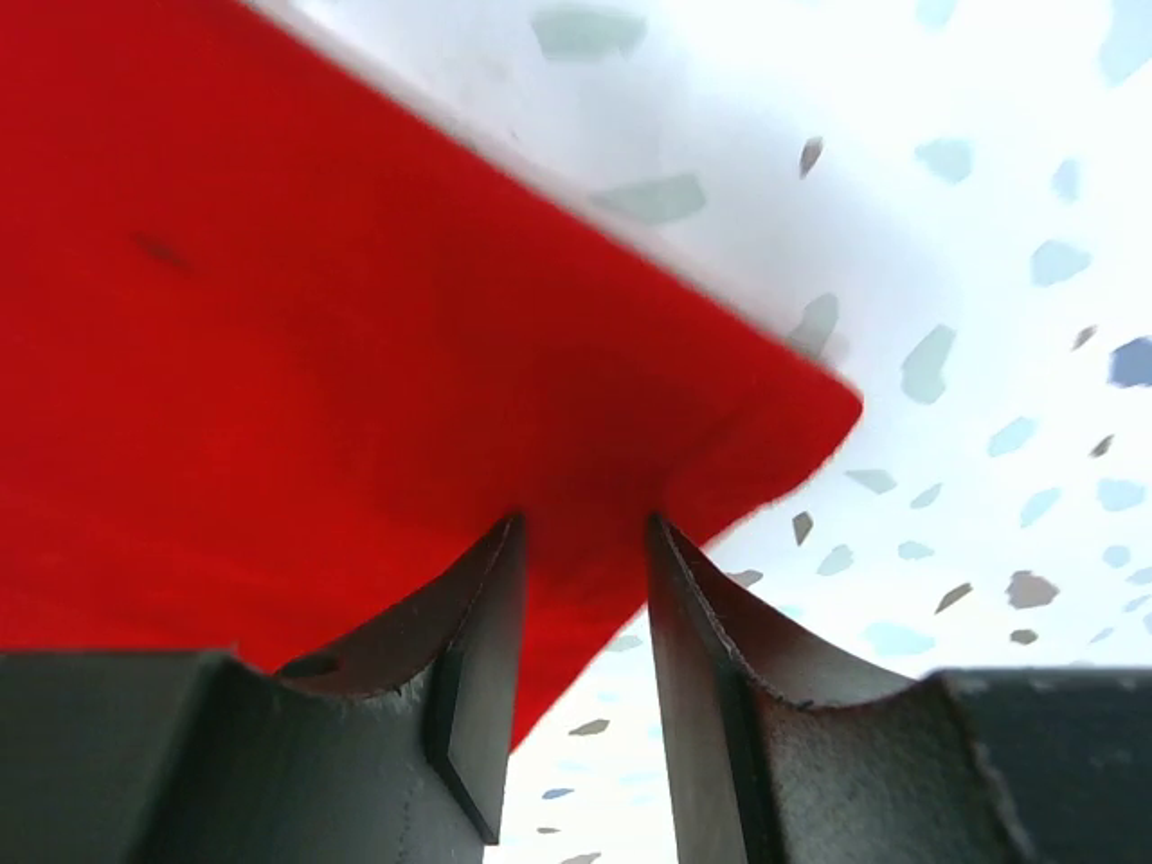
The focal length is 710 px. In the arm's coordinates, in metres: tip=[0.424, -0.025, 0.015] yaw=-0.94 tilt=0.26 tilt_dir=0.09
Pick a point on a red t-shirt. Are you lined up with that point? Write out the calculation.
Red t-shirt: pixel (324, 362)
Spot straight below the gripper: (580, 512)
Error right in the image ≈ -0.046 m
Error up in the image ≈ 0.041 m
Image right, in the arm's axes = (cos(yaw), sin(yaw)) = (cos(-0.94), sin(-0.94)) = (0.590, -0.808)
Image up, in the arm's axes = (-sin(yaw), cos(yaw)) = (0.808, 0.590)
Move = error right × image right + error up × image up = -0.046 × (0.590, -0.808) + 0.041 × (0.808, 0.590) = (0.006, 0.061) m
Target = tip + move = (0.424, -0.025) + (0.006, 0.061) = (0.430, 0.036) m
Distance to move = √(0.006² + 0.061²) = 0.061 m
Lined up (within 0.02 m)? 0.061 ≥ 0.02, so no
